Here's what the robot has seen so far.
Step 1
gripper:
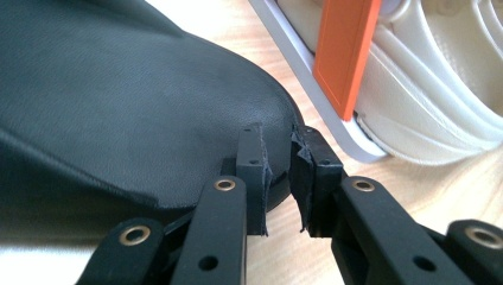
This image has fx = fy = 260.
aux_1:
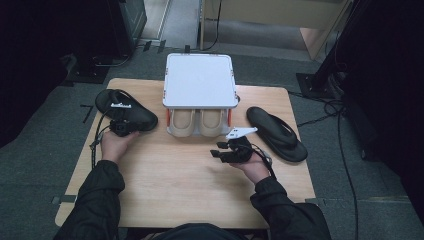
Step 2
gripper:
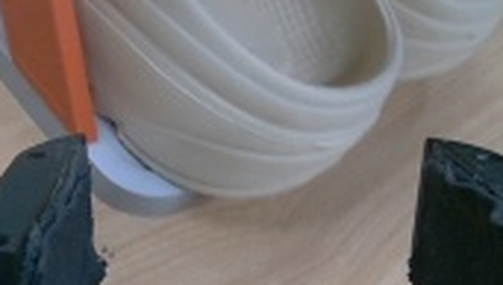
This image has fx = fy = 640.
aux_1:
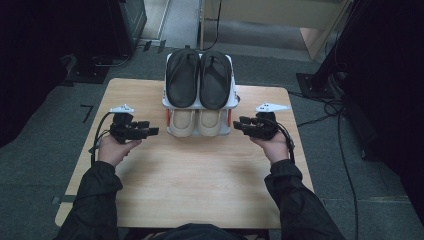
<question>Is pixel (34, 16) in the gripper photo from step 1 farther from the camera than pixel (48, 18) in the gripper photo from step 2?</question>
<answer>no</answer>
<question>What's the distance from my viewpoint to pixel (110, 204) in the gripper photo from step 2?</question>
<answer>202 millimetres</answer>
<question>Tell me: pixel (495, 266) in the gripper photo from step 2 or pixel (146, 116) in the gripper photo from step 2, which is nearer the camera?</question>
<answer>pixel (495, 266) in the gripper photo from step 2</answer>
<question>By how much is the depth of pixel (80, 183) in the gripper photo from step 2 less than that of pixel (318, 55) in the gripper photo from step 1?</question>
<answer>63 millimetres</answer>
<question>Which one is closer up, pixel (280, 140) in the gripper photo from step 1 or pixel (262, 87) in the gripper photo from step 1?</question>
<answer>pixel (280, 140) in the gripper photo from step 1</answer>
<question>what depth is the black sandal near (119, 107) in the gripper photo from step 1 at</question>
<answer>105 millimetres</answer>
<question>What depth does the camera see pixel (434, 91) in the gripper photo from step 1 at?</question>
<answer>130 millimetres</answer>
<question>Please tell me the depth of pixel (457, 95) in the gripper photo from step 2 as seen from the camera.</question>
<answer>319 millimetres</answer>
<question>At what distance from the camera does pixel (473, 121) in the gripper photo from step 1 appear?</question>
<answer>127 millimetres</answer>
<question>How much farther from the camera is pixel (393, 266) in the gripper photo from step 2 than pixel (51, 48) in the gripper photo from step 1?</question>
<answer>135 millimetres</answer>
